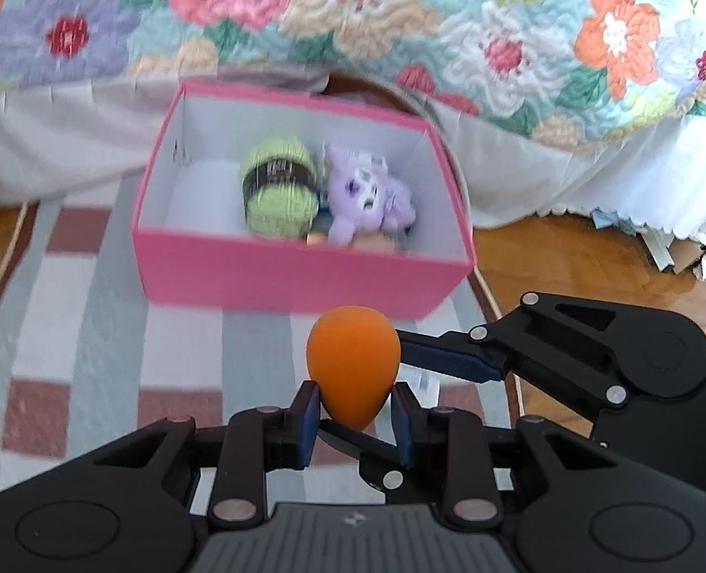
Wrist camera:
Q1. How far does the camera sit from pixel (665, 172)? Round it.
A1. roughly 51 cm

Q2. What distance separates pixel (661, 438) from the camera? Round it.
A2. roughly 10 cm

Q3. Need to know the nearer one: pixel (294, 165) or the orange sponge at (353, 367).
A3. the orange sponge at (353, 367)

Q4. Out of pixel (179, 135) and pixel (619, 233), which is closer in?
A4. pixel (179, 135)

